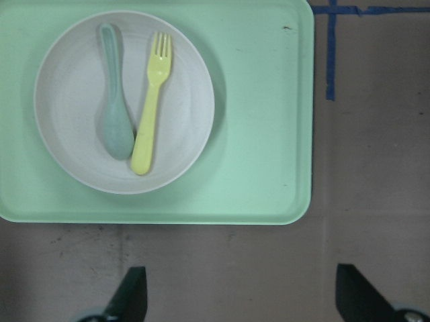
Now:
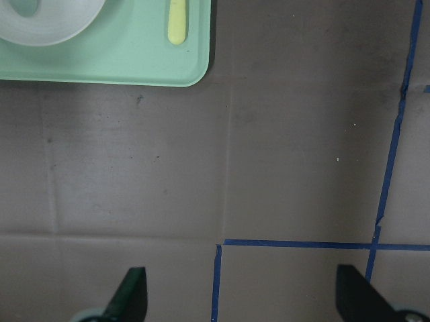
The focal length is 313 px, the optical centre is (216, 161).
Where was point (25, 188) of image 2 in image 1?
out of view
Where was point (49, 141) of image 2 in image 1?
hidden
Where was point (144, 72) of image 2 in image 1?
[237, 208]
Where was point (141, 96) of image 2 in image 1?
[233, 233]
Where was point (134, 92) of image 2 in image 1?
[225, 229]
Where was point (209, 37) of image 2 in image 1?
[307, 171]
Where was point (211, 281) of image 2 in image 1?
out of view
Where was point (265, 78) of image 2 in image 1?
[369, 209]
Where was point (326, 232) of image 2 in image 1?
out of view
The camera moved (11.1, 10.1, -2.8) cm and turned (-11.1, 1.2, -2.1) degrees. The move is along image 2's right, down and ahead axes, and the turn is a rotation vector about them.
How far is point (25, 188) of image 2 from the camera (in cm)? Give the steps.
Same point in image 1: out of view, so can't triangulate
Estimated depth ~ 44.8 cm
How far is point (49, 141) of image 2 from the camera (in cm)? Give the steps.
Same point in image 1: hidden, so can't triangulate
Estimated depth ~ 43.1 cm
